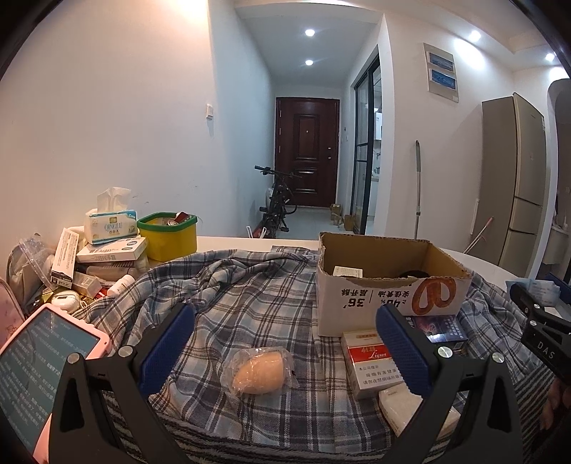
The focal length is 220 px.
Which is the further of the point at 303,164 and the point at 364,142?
the point at 303,164

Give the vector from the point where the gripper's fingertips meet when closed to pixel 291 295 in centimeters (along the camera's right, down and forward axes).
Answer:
(1.0, 5.4, 22.0)

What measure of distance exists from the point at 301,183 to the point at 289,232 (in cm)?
159.5

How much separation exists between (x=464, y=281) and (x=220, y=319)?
33.6cm

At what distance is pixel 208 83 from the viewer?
105.0cm

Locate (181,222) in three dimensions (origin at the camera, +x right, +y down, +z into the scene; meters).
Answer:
(-0.215, -0.039, 0.421)

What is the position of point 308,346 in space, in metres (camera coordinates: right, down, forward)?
(0.029, 0.129, 0.247)

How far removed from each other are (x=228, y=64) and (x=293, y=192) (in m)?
3.006

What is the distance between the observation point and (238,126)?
5.833 ft

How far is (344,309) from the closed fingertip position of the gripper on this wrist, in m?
0.137

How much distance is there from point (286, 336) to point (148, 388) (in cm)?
22.4

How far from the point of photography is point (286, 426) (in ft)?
0.475

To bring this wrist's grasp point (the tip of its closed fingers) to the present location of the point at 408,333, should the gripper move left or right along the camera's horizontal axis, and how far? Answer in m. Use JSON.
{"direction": "right", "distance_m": 0.054}

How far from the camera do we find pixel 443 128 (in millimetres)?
1211

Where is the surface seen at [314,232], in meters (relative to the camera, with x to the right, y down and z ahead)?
(0.392, -0.119, 2.932)

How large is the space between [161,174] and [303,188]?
3.490 metres

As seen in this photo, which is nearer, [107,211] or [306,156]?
[107,211]

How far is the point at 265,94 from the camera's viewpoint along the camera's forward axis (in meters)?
2.659

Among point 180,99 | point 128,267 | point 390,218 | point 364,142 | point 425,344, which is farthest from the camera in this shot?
point 364,142

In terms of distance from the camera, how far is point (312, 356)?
0.753 feet

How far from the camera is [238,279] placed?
376 mm

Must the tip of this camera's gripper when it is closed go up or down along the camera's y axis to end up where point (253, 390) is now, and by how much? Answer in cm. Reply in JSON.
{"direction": "down", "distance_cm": 10.3}

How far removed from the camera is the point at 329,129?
3669 millimetres

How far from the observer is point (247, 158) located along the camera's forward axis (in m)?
2.156

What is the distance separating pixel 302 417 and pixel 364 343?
109mm

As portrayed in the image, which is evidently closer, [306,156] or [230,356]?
[230,356]

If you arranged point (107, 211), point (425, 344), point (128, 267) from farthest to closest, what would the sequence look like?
point (107, 211) > point (128, 267) > point (425, 344)
